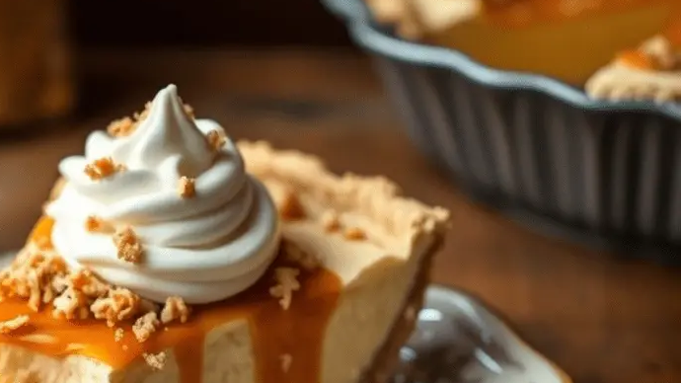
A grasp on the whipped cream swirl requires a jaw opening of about 5.5 cm.
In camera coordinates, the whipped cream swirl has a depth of 47.4 cm.
